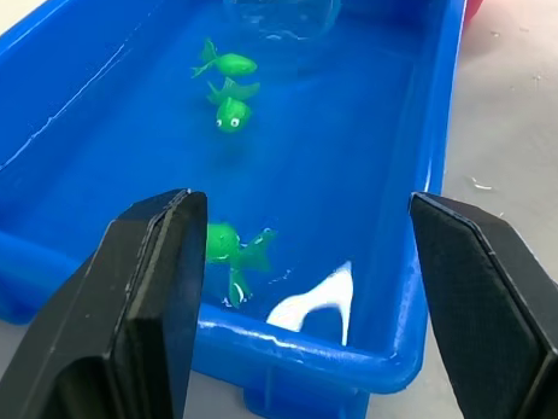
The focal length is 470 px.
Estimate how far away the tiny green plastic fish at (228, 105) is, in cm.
24.6
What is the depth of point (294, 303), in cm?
17.0
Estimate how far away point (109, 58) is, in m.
0.231
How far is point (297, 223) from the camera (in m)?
0.195
